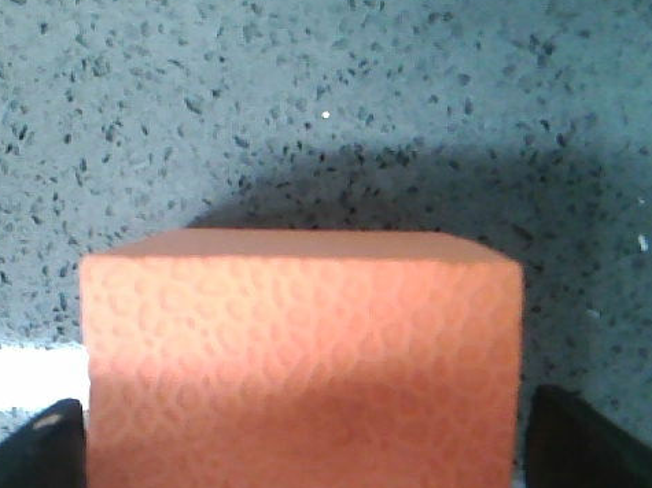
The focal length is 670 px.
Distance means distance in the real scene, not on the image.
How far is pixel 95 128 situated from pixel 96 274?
0.07m

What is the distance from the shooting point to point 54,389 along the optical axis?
15.4cm

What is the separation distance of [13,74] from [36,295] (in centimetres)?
5.0

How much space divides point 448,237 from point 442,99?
0.108ft

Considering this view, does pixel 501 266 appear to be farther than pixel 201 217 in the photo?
No

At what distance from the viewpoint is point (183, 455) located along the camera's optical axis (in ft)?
0.30

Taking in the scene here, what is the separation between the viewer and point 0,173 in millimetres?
151

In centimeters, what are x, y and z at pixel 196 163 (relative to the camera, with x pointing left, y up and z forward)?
(2.9, 1.8, 15.1)

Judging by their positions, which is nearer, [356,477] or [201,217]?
[356,477]

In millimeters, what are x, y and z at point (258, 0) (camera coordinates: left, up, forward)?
(15, 53, 149)

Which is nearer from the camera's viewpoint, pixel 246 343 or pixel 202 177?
pixel 246 343

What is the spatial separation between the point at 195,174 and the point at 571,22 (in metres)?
0.09

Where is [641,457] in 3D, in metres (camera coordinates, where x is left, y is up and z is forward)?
(-0.041, -0.028, 0.089)

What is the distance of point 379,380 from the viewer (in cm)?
9.2

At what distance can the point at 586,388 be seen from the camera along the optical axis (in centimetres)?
15.5

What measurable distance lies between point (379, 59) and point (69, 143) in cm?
7.1

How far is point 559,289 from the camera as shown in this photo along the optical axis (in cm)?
15.3

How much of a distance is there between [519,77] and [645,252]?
4.8cm

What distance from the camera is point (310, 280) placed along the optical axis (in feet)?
0.30

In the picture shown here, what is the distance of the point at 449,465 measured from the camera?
9.2 cm

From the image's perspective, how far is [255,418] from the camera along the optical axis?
92 millimetres
